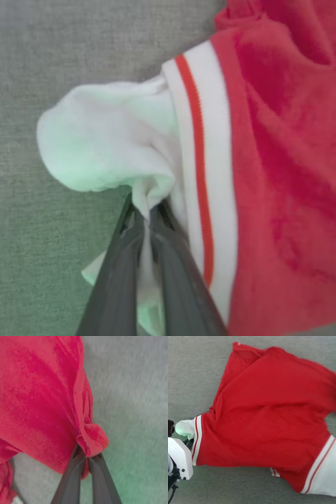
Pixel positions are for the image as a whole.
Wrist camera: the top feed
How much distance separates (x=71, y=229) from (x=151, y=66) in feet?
0.31

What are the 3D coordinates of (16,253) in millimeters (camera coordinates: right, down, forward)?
(-77, 44, 111)

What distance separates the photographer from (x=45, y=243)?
4.42 inches

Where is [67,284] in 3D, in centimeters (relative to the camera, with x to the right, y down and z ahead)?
(-5.1, 6.0, 11.5)

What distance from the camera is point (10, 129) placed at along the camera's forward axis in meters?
0.11

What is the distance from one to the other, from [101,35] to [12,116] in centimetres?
6.3

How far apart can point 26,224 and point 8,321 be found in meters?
0.05

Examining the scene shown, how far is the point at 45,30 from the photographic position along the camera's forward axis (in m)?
0.11

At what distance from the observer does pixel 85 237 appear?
11.4 centimetres

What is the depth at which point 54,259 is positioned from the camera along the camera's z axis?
113mm

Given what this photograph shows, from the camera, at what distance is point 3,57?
0.365 feet

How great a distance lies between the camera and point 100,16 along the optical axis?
11.8 centimetres

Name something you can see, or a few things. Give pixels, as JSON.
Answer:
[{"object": "white sleeve", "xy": [93, 144]}]

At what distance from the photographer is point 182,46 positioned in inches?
4.79

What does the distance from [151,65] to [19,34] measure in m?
0.07
